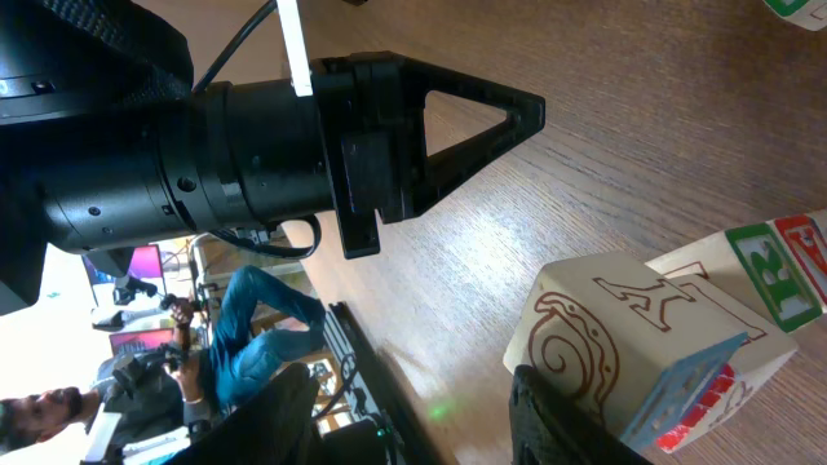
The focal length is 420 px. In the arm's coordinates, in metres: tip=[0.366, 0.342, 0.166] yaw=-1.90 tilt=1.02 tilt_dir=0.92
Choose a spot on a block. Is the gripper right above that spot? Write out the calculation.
Block: at (627, 344)
Going straight down, the gripper lands at: (733, 277)
Error right in the picture ≈ 0.033 m, after correcting for the viewing angle (in raw pixels, the point is left of the landing spot)
Error up in the picture ≈ 0.015 m, after correcting for the viewing angle (in raw pixels, the point is below the landing spot)
Picture right, in the arm's axes = (cos(yaw), sin(yaw)) = (cos(-1.90), sin(-1.90)) = (-0.323, -0.946)
Picture up, in the arm's axes = (-sin(yaw), cos(yaw)) = (0.946, -0.323)
Move = error right × picture right + error up × picture up = 0.033 × (-0.323, -0.946) + 0.015 × (0.946, -0.323) = (0.004, -0.036) m
Goal = tip + move = (0.366, 0.342) + (0.004, -0.036) = (0.370, 0.306) m
Length of the move = √(0.004² + (-0.036)²) = 0.036 m
Lined up (within 0.02 m)? 0.036 ≥ 0.02, so no
